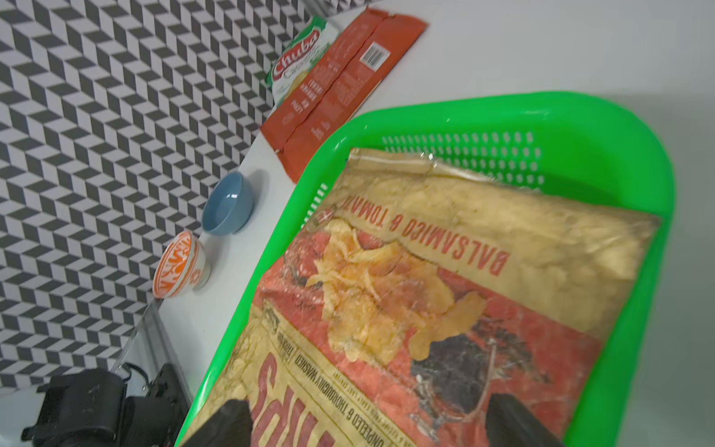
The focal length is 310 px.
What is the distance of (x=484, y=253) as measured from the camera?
0.179 metres

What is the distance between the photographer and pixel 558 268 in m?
0.152

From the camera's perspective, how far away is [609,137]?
167mm

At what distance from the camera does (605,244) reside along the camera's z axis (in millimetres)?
144

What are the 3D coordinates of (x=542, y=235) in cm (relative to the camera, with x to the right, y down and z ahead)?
(9.5, 0.6, 16.4)

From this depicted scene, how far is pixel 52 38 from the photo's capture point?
0.453m

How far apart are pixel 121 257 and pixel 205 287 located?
23.3 centimetres

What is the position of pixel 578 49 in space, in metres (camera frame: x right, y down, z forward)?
(0.206, -0.153, 0.303)

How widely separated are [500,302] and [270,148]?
524 millimetres

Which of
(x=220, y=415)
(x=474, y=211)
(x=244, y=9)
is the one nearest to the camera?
(x=220, y=415)

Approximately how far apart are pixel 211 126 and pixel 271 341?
1.856 ft

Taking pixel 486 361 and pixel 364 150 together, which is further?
pixel 364 150

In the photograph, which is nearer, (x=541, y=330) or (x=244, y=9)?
(x=541, y=330)

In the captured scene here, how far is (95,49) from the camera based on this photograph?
1.606 ft

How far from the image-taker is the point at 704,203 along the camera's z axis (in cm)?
20.3

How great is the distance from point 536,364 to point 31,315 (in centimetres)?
78.7

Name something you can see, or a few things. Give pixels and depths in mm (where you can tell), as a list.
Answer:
- blue bowl (226, 201)
- orange bag (342, 83): 509 mm

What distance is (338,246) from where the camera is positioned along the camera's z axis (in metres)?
0.231
